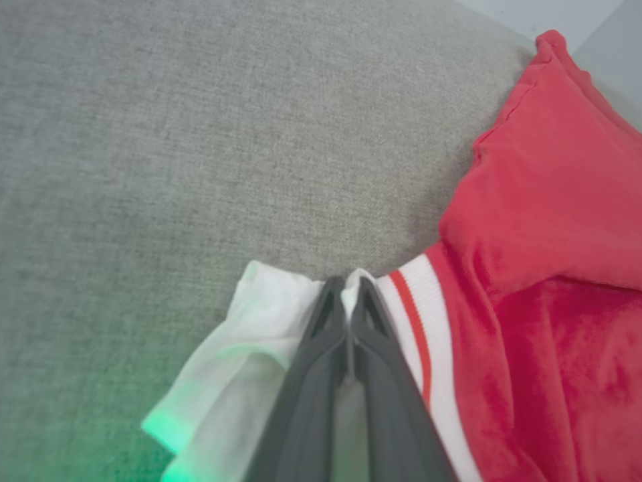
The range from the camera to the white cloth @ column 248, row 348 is 8 cm.
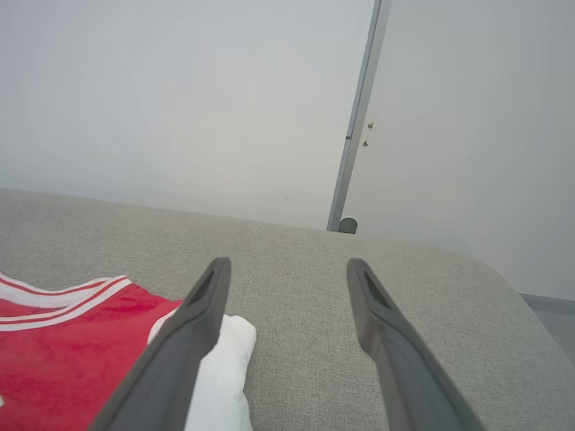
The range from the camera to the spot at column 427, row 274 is 40 cm.
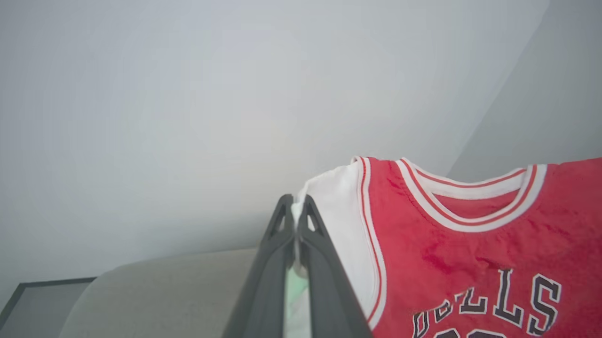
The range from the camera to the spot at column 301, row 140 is 48 cm.
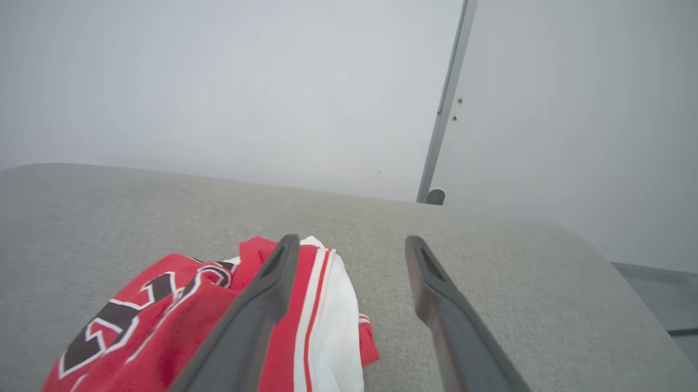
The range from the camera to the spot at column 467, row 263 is 32 cm.
